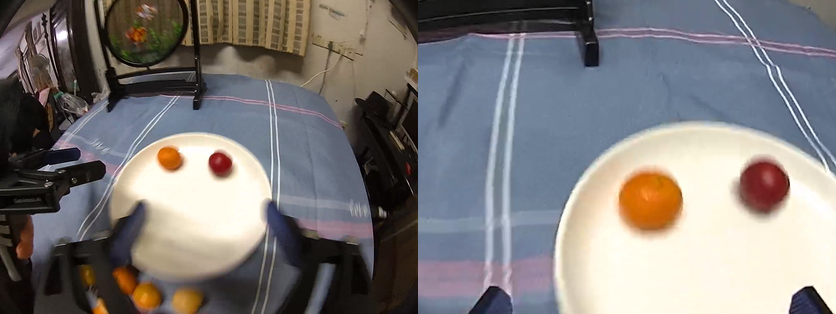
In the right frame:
How much is the width of the dark red fruit at (764, 184)? Give it in centimeters. A rough figure will do. Just the number.
4
is the orange fruit at (651, 200) thinner than 1.8 cm across
no
What's the camera depth reading for the dark red fruit at (764, 184)? Give it in centimeters. A rough figure will do. Just the number.
28
